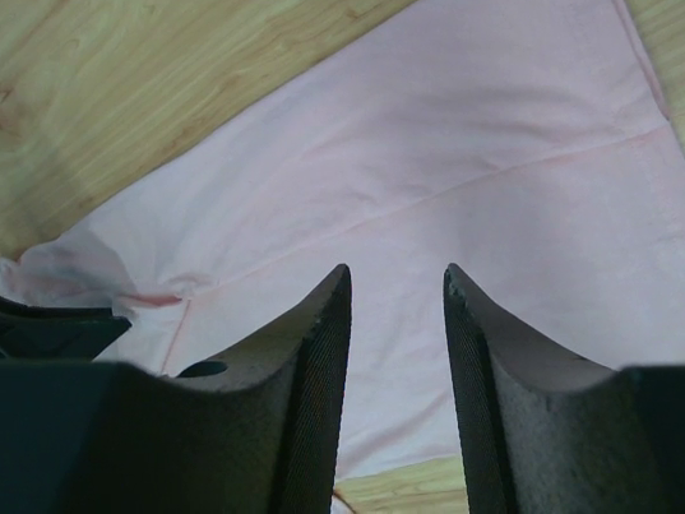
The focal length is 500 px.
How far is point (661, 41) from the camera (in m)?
0.272
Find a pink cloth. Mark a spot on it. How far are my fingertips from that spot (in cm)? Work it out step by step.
Where the fingertips would meet: pixel (397, 273), depth: about 14.9 cm
Pink cloth: pixel (490, 134), depth: about 31.8 cm
Ahead = object depth - fingertip depth = 31.8 - 14.9 = 16.9 cm
Right of the fingertips: about 5.8 cm
Down from the fingertips: about -6.6 cm
Straight-line distance = sqrt(ahead^2 + right^2 + down^2) = sqrt(16.9^2 + 5.8^2 + (-6.6)^2) = 19.0 cm
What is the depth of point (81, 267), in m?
0.495
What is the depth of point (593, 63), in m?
0.286
